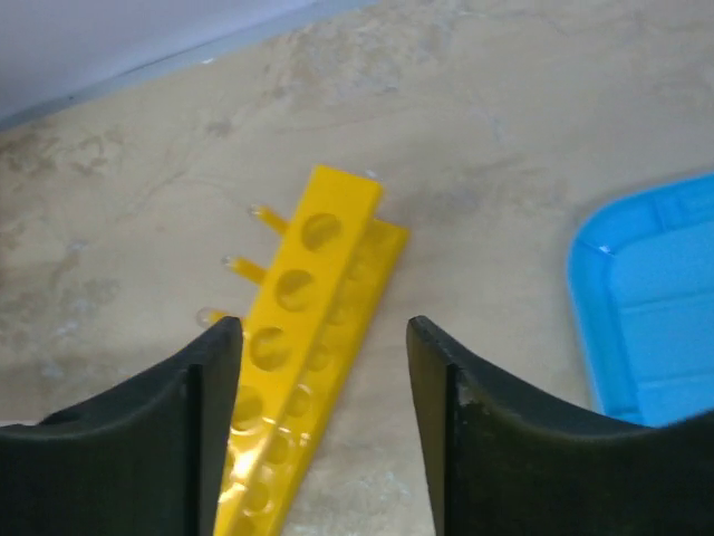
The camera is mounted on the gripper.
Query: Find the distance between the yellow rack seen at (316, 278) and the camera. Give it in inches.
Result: around 9.4 inches
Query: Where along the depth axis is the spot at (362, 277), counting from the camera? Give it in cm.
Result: around 31.4 centimeters
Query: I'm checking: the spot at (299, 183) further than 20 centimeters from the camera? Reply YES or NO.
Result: YES
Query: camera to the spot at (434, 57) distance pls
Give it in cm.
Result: around 35.5 centimeters
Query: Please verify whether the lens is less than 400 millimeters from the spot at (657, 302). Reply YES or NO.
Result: YES
